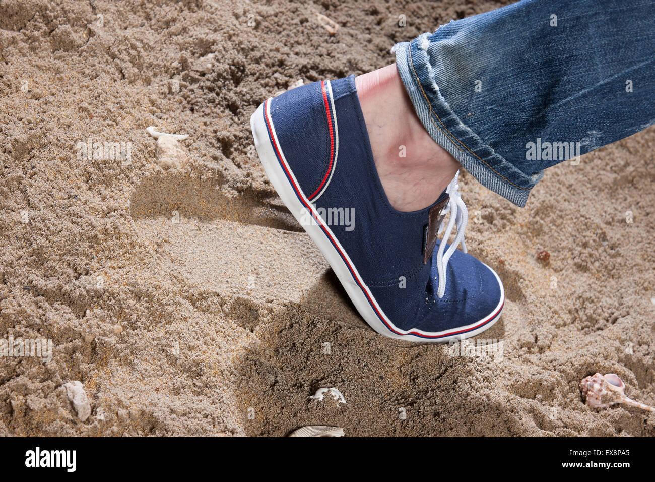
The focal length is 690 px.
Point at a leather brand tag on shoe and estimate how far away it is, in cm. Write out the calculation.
Pixel: (433, 228)
Opposite edges: (423, 263), (447, 196)
Apparent size = √((447 - 423)² + (263 - 196)²) = 71 px
Physical size ≈ 6.1 cm
Depth = focal length · physical size / apparent size = 690 · 6.1 / 71 = 59.3 cm
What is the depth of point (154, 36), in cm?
72.2
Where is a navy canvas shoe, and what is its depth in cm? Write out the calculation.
Pixel: (368, 221)
Opposite edges: (270, 99), (468, 335)
Apparent size = √((468 - 270)² + (335 - 99)²) = 308 px
Physical size ≈ 25.7 cm
Depth = focal length · physical size / apparent size = 690 · 25.7 / 308 = 57.6 cm
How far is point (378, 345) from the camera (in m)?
0.614
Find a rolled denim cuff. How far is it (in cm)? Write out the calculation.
Pixel: (457, 128)
Opposite edges: (393, 48), (523, 206)
Apparent size = √((523 - 393)² + (206 - 48)²) = 205 px
Physical size ≈ 15.0 cm
Depth = focal length · physical size / apparent size = 690 · 15.0 / 205 = 50.5 cm
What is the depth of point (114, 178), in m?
0.616
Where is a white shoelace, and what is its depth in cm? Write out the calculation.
Pixel: (452, 222)
Opposite edges: (441, 296), (458, 170)
Apparent size = √((458 - 441)² + (296 - 170)²) = 127 px
Physical size ≈ 11.5 cm
Depth = focal length · physical size / apparent size = 690 · 11.5 / 127 = 62.5 cm
